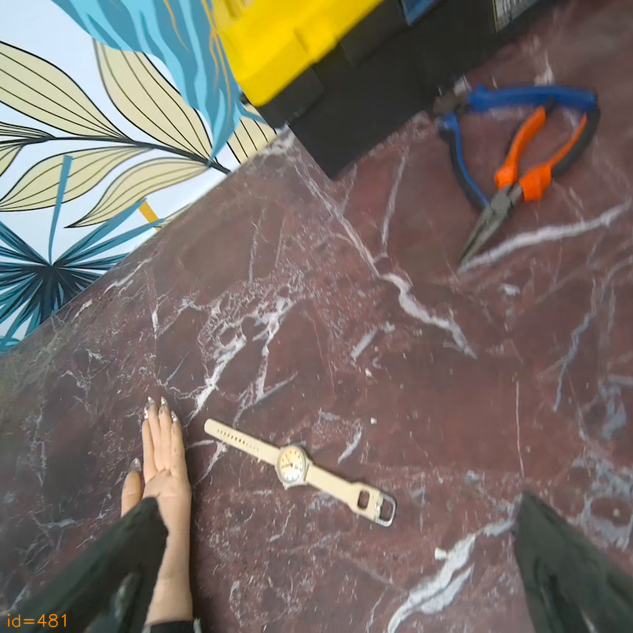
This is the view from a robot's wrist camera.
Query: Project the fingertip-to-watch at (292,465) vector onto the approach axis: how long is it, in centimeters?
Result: 17.2 cm
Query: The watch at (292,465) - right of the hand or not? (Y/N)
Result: N
